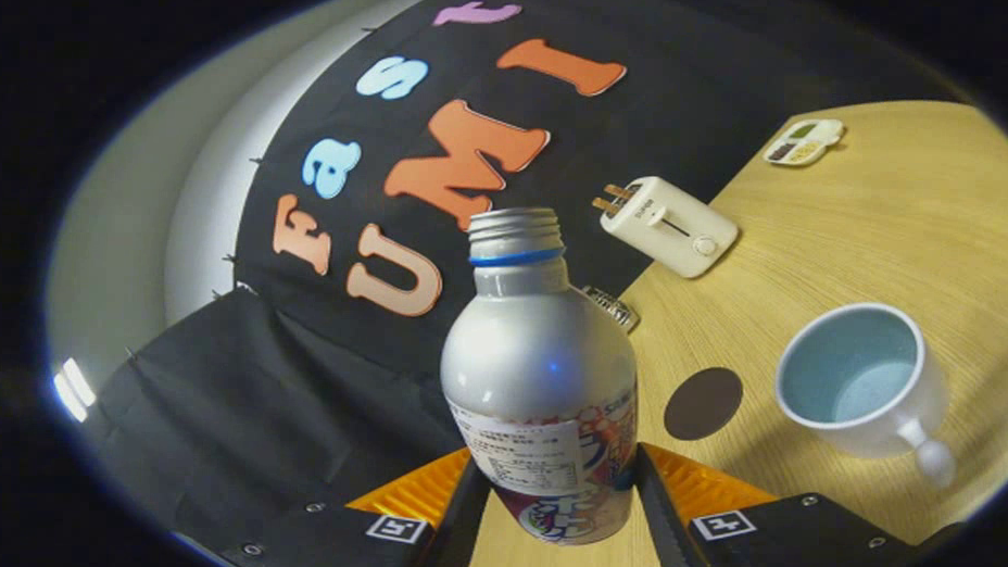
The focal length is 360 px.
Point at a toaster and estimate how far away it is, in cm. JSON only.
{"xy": [669, 225], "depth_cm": 42.3}
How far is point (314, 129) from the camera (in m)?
0.693
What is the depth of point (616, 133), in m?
0.657
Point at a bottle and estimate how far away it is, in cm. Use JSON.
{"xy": [541, 387], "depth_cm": 9.5}
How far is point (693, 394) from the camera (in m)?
0.319
